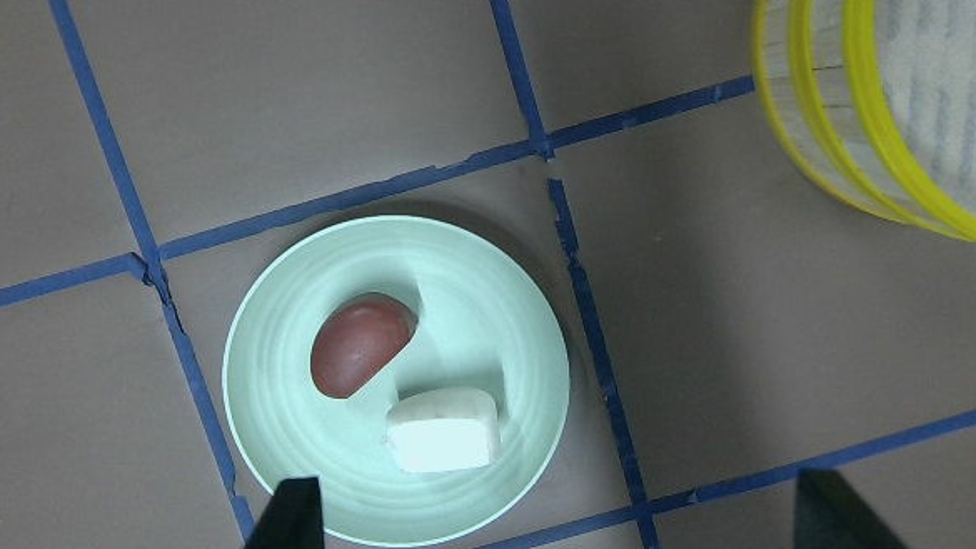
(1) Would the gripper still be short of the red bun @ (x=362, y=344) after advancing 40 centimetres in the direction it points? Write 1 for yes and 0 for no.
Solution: 0
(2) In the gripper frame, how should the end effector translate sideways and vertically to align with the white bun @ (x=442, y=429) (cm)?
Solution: Left: 4.1 centimetres / down: 8.9 centimetres.
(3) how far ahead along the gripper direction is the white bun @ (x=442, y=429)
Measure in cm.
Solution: 26.2 centimetres.
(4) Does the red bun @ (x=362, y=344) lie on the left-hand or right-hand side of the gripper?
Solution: Left.
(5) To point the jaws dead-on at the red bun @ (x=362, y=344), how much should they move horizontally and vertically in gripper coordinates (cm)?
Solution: Left: 8.5 centimetres / down: 4.0 centimetres.
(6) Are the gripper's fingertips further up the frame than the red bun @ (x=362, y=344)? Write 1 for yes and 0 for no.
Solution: 0.
